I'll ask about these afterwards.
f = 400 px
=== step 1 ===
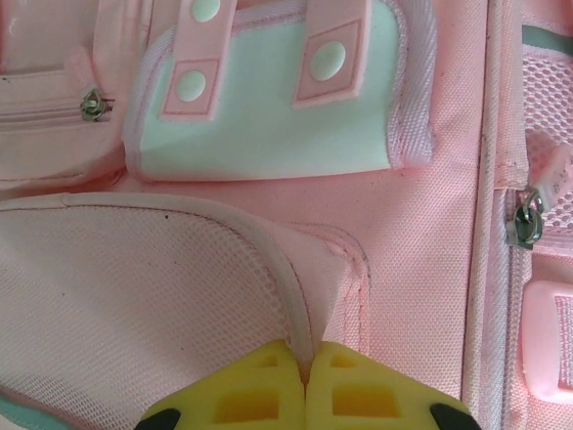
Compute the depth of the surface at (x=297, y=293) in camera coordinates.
8.6 cm
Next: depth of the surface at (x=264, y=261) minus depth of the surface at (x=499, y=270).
-2.9 cm
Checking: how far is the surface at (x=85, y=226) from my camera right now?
11.2 cm
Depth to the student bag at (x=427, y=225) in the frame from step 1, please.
11.9 cm
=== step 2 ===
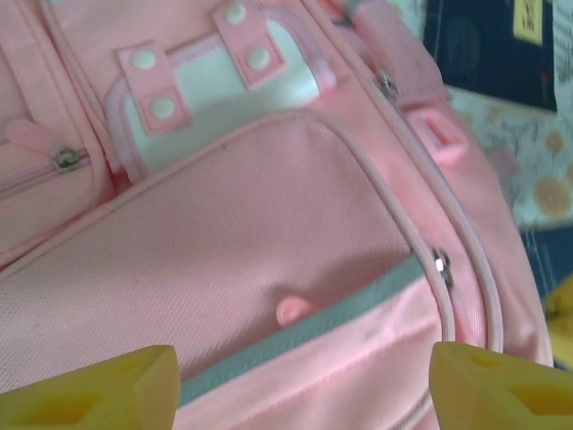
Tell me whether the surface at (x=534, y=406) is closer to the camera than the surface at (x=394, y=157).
Yes
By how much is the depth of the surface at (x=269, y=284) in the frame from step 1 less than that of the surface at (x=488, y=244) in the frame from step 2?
10.5 cm
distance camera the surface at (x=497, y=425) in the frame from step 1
11.2 cm
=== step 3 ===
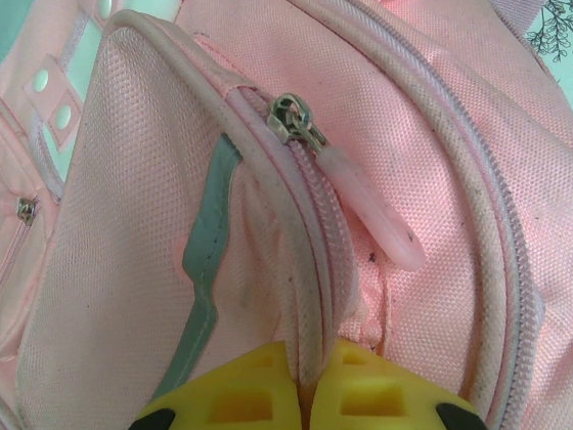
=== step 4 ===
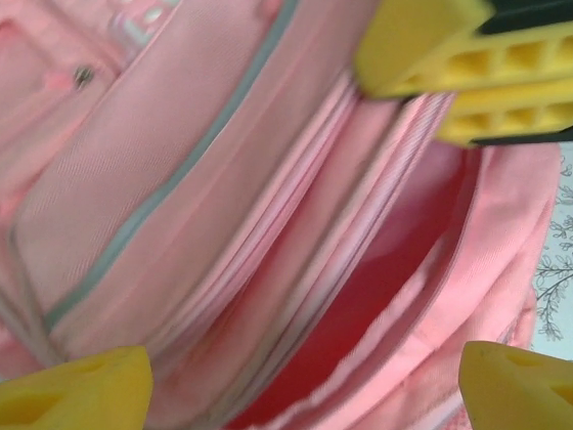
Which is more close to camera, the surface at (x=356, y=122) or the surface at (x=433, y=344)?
The surface at (x=356, y=122)
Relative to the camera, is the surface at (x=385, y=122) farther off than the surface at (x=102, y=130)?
No
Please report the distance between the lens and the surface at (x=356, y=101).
11.9 cm
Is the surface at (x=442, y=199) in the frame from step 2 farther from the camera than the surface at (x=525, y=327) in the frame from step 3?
Yes
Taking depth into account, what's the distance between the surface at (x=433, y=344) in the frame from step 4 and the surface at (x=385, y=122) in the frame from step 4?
11.6 cm
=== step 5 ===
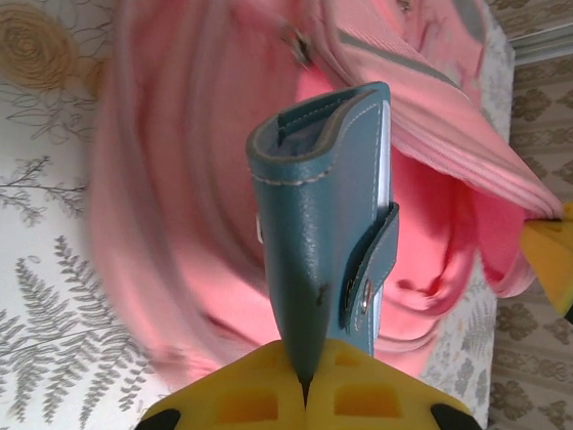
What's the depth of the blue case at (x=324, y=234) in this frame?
7.0 cm
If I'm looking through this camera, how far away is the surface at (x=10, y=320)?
18.9 cm
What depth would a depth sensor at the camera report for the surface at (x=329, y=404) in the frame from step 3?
6.4 cm
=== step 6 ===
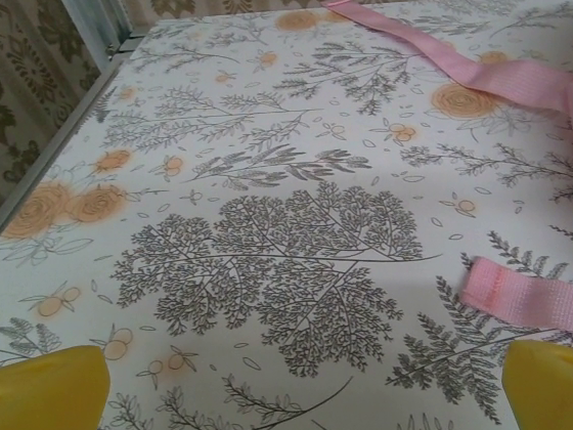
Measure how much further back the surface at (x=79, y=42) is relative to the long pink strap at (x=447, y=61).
13.2 cm
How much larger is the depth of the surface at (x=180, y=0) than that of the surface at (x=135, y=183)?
17.2 cm
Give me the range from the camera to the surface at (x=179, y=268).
20.4 cm
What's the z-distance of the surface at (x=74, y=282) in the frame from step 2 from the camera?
20.2 cm
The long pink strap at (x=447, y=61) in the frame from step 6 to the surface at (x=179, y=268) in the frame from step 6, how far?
23.7 cm
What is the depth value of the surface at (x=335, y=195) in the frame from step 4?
12.0 cm
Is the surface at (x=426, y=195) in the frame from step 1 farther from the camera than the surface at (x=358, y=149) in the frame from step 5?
Yes
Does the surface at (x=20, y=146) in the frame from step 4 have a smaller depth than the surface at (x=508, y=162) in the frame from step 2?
Yes
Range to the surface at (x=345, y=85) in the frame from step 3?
10.5 cm
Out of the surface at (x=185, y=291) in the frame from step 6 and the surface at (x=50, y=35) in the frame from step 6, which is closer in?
The surface at (x=185, y=291) in the frame from step 6
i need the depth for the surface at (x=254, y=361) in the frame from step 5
8.0 cm
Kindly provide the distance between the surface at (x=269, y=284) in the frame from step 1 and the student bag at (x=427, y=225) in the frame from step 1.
5.7 cm
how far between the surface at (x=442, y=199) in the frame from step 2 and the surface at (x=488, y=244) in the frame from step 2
3.4 cm
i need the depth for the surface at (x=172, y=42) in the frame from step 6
37.1 cm
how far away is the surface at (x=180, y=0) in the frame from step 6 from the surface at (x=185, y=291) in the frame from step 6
35.5 cm
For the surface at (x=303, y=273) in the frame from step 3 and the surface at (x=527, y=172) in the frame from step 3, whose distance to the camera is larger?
The surface at (x=527, y=172) in the frame from step 3
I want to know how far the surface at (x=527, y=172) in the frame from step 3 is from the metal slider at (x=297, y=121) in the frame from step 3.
5.9 cm
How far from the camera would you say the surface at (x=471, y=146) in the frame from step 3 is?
8.9 cm
